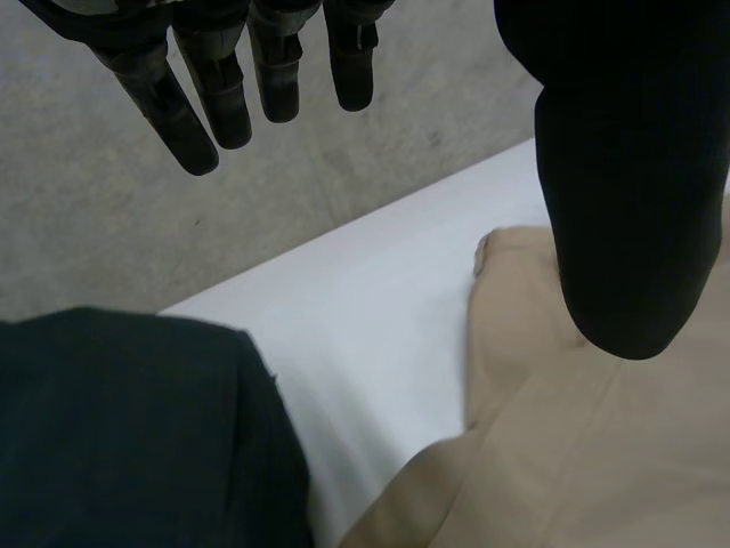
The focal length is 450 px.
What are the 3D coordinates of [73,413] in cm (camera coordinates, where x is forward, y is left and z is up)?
(25.9, 17.1, -8.0)

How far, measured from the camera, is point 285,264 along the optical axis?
68.0 centimetres

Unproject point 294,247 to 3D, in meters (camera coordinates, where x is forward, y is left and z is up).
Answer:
(0.734, 0.116, 0.050)

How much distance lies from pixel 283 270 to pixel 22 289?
0.351m

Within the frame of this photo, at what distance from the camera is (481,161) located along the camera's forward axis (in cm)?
82.2

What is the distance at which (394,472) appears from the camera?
0.900ft

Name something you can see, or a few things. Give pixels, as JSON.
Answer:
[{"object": "tan cloth", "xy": [570, 456]}]

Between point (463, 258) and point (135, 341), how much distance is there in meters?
0.337

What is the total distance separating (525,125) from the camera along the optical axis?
0.846 m

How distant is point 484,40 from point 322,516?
30.49 inches

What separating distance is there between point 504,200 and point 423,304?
0.252 meters

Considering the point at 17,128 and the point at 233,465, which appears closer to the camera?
the point at 233,465

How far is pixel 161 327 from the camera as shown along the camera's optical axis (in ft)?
1.126

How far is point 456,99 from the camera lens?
77.4 cm

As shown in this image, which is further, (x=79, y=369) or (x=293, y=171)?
(x=293, y=171)

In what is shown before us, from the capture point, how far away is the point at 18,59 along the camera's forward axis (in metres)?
0.536

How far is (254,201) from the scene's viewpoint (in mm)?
690

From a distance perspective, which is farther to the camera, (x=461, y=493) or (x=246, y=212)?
(x=246, y=212)
